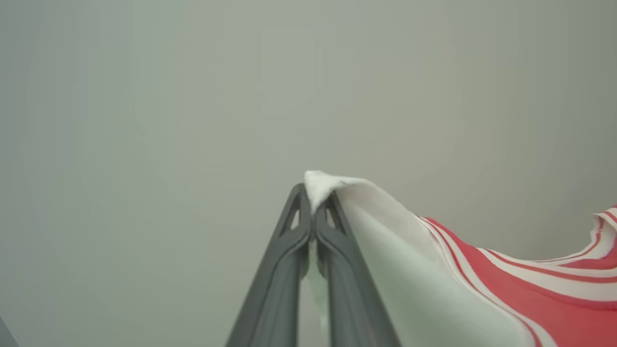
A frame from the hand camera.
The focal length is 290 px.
Input: Is pixel [344, 108] at less than 30cm from the camera?
Output: No.
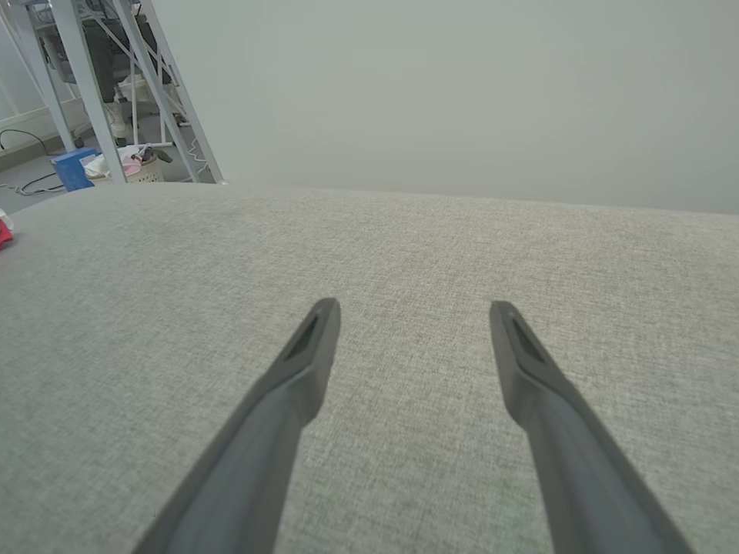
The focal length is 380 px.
Input: Is pixel [119, 212] at less than 20cm from the camera?
Output: No.
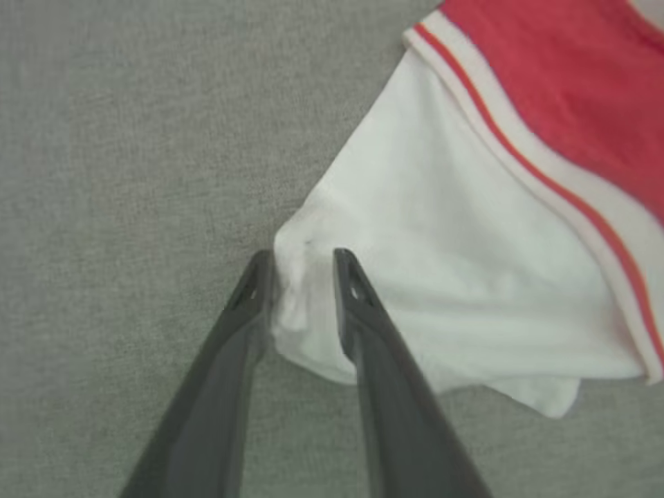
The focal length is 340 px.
Input: Is pixel [412, 158] at less than 22cm from the camera?
Output: Yes.
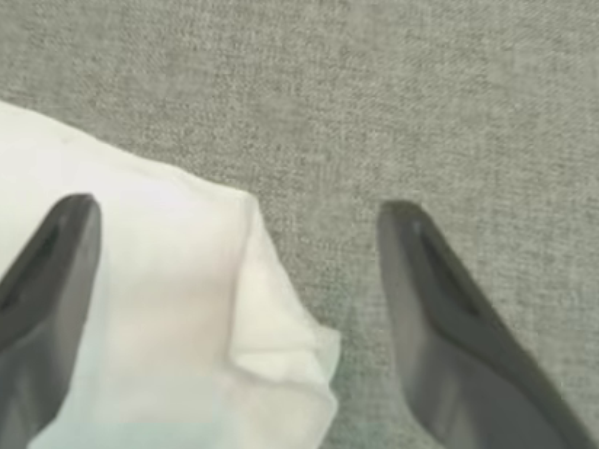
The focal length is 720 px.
Input: Is pixel [69, 278] at less than 20cm from the camera?
Output: Yes.
